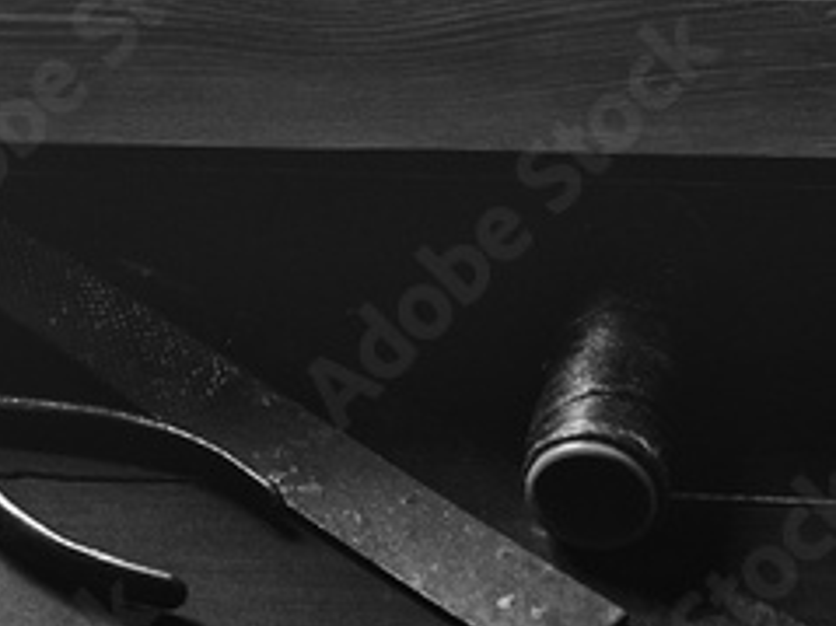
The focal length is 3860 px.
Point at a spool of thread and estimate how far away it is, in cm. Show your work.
Pixel: (603, 424)
Endpoints: (585, 547), (624, 292)
Apparent span = sqrt((624 - 585)^2 + (547 - 292)^2) = 258 px
Physical span: about 5.8 cm
Depth = focal length * physical span / apparent span = 3860 * 5.8 / 258 = 86.8 cm
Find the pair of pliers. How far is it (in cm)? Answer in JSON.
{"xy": [1, 417], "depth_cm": 90.8}
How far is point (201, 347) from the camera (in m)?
0.918
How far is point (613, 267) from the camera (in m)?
0.927
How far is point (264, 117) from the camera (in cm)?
91.4
